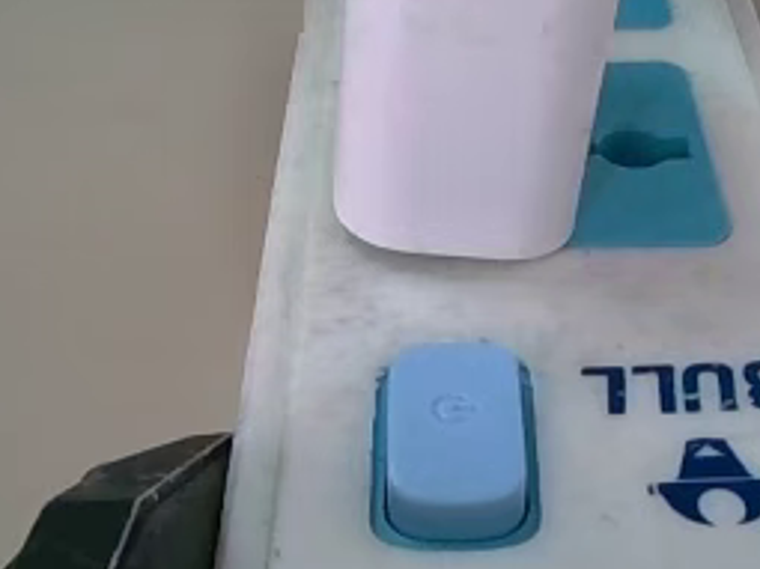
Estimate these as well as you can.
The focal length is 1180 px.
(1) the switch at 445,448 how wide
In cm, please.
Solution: 1.2 centimetres
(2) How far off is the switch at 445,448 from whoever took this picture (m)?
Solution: 0.087 metres
